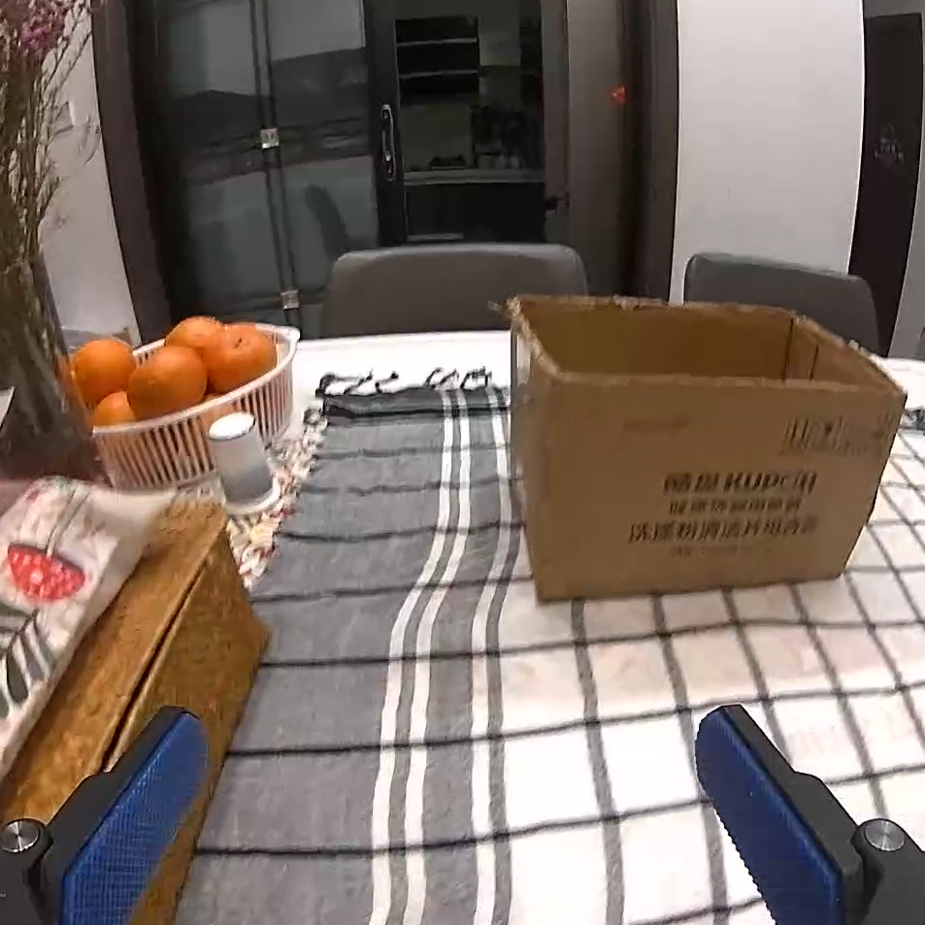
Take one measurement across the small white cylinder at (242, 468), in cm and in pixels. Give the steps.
True size ≈ 8.0 cm
Edge pixels: (227, 414), (255, 512)
Size in pixels = √((255 − 227)² + (512 − 414)²) = 102 px
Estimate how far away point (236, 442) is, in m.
0.425
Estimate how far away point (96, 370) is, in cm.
50.4
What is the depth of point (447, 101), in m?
2.877
